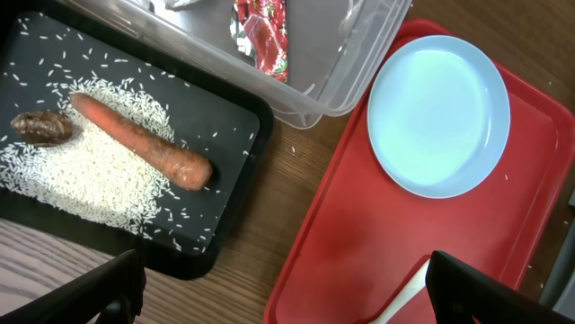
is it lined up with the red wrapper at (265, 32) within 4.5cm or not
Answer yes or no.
No
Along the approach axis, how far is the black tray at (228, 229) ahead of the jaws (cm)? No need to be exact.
About 17cm, forward only.
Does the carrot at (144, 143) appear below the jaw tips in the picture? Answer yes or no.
No.
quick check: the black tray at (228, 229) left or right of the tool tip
The black tray at (228, 229)? left.
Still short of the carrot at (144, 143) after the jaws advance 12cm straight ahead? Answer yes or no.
Yes
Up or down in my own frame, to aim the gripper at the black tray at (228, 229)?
In the gripper frame, the vertical direction toward the black tray at (228, 229) is down.
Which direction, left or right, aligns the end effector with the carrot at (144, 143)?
Left!
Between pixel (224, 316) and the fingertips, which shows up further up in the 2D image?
The fingertips are further up in the 2D image.
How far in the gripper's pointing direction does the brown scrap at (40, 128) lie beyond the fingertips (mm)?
164mm in the pointing direction.
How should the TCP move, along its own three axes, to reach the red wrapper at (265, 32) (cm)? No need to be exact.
Move 2cm to the left, 6cm up and 25cm forward.
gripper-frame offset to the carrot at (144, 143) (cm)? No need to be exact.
The hand-frame displacement from the fingertips to the carrot at (144, 143) is 13cm to the left, 3cm down and 18cm forward.
